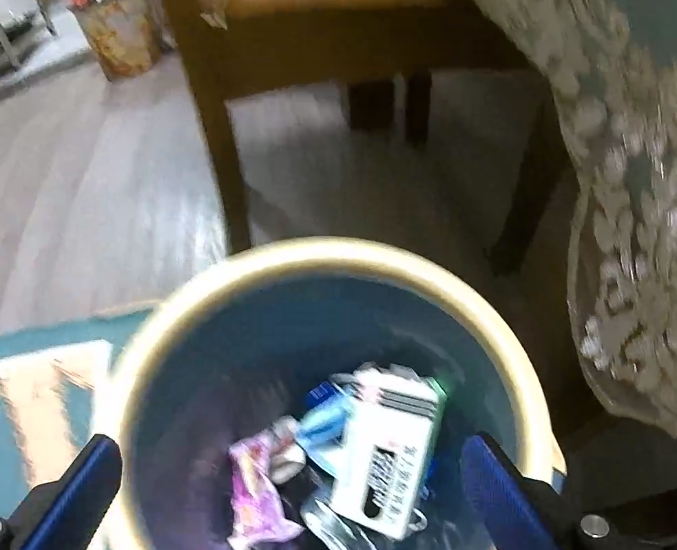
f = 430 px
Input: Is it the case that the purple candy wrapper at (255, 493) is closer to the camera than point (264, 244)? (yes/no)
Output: Yes.
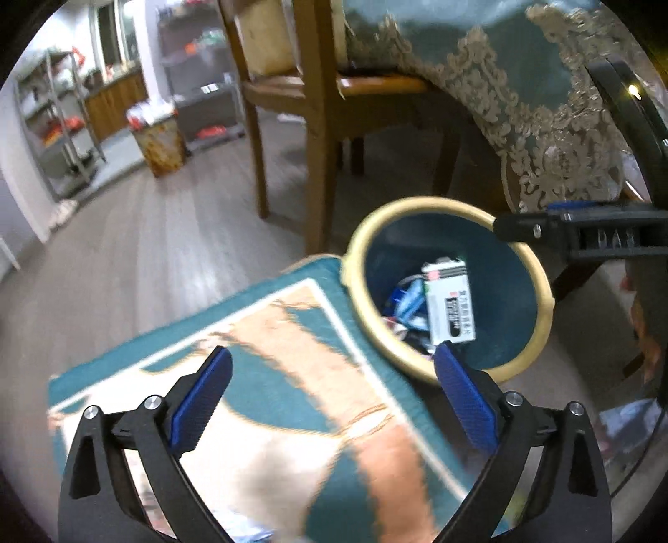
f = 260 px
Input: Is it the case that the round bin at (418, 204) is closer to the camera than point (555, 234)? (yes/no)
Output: No.
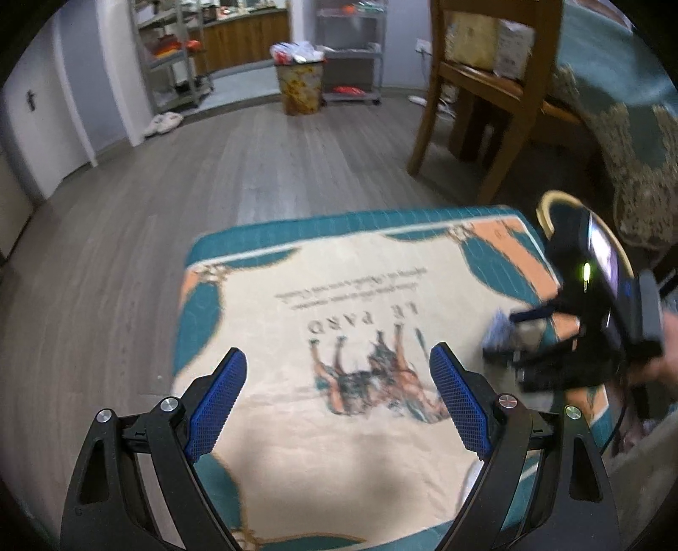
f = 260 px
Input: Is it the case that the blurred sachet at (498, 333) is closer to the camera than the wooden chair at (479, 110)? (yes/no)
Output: Yes.
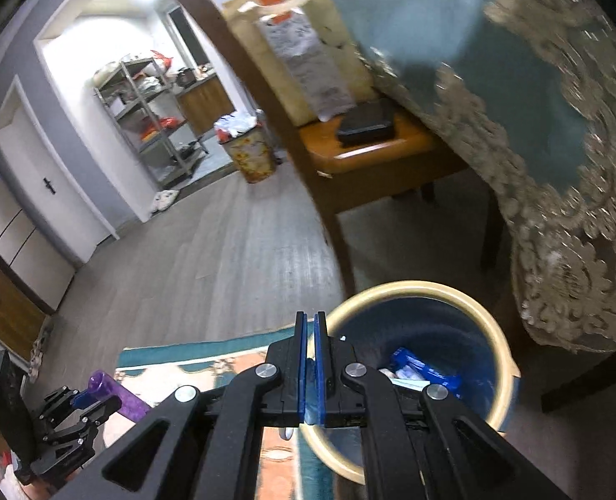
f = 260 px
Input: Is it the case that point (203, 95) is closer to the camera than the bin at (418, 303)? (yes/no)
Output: No.
